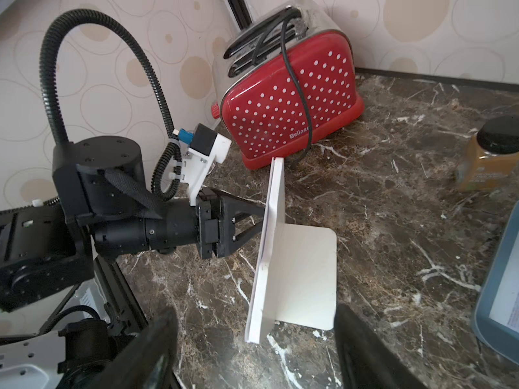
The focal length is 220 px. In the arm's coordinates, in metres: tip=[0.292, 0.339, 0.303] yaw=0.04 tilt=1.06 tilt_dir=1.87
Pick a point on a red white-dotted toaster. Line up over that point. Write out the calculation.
Red white-dotted toaster: at (259, 108)
Going straight down, the gripper lands at: (339, 329)
Gap right in the image ~ -0.059 m
Gap up in the image ~ 0.311 m
Image right, in the arm's axes = (cos(yaw), sin(yaw)) = (cos(0.04), sin(0.04)) = (0.999, 0.040)
Image up, in the arm's axes = (-sin(yaw), cos(yaw)) = (-0.040, 0.999)
Move = gap right * image right + gap up * image up = -0.059 * (0.999, 0.040) + 0.311 * (-0.040, 0.999) = (-0.071, 0.308) m
Target = tip + move = (0.292, 0.339) + (-0.071, 0.308) = (0.221, 0.647) m
Length of the move = sqrt((-0.071)**2 + 0.308**2) = 0.316 m
Lined up to begin with (within 0.02 m)? 0.316 >= 0.02, so no
